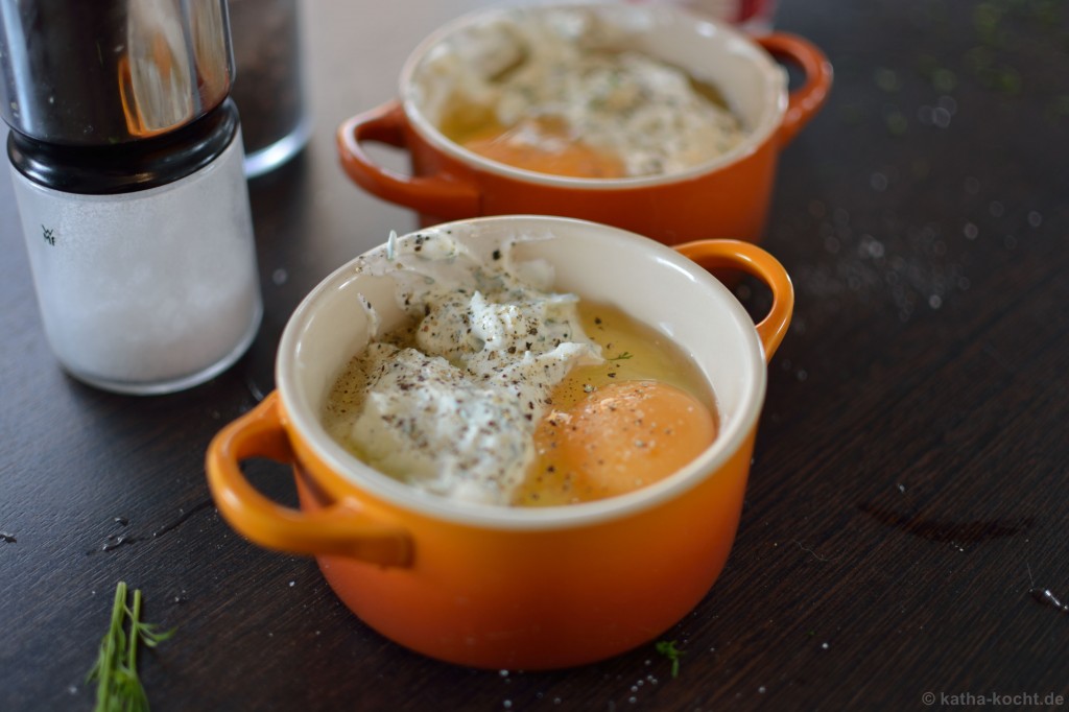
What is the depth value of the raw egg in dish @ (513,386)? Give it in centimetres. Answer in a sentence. Measured from the camera, the raw egg in dish @ (513,386) is 38 cm away.
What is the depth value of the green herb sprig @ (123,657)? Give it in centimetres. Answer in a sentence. Measured from the camera, the green herb sprig @ (123,657) is 37 cm away.
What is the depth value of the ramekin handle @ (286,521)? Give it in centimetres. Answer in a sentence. Measured from the camera, the ramekin handle @ (286,521) is 34 cm away.
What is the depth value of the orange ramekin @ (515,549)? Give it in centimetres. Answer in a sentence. Measured from the camera, the orange ramekin @ (515,549) is 34 cm away.
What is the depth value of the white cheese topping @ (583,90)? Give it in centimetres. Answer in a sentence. Measured from the camera, the white cheese topping @ (583,90) is 51 cm away.
